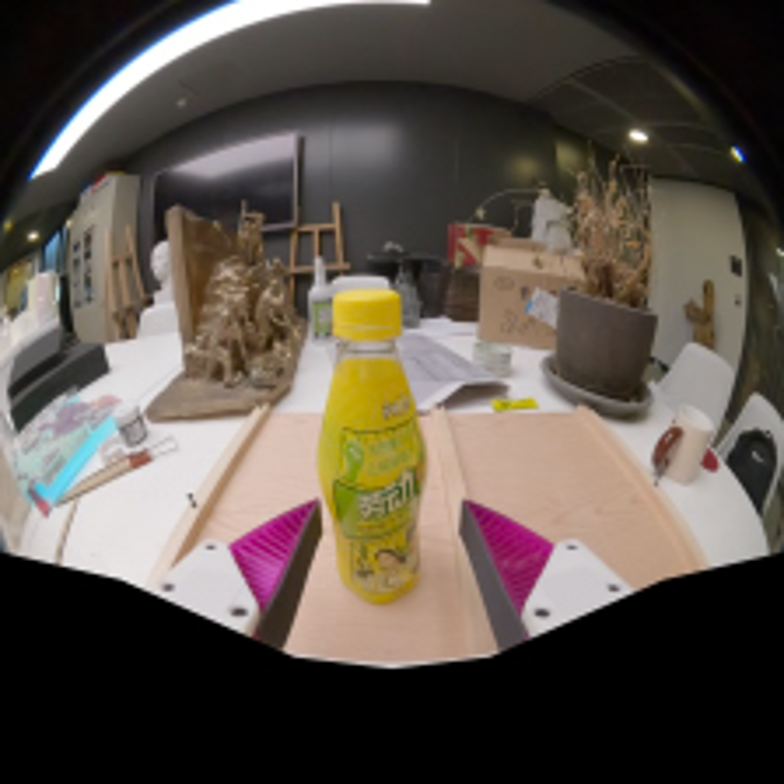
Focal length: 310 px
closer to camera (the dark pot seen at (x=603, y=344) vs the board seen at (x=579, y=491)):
board
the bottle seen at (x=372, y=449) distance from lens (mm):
142
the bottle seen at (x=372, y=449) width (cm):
5.1
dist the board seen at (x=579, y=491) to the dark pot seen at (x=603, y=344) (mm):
277
